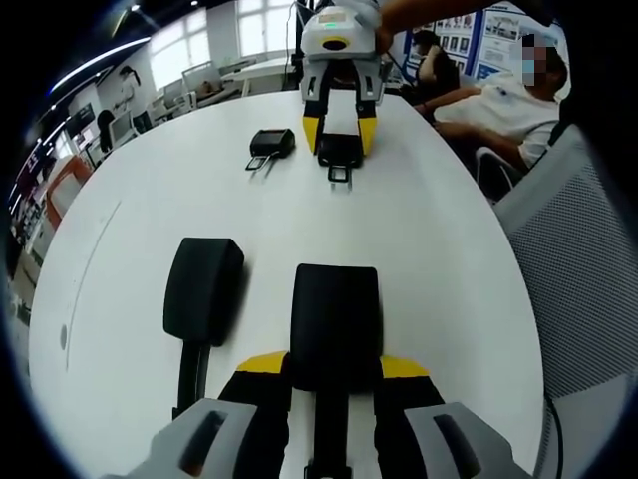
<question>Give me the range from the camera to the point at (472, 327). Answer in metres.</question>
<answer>0.127 m</answer>
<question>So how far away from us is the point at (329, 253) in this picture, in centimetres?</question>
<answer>16.0 cm</answer>
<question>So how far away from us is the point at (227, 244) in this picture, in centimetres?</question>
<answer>13.0 cm</answer>
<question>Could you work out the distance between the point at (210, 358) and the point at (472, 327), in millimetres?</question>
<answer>187 mm</answer>
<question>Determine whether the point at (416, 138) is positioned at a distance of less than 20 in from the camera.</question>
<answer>Yes</answer>
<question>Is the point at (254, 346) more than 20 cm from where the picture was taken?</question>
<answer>No</answer>
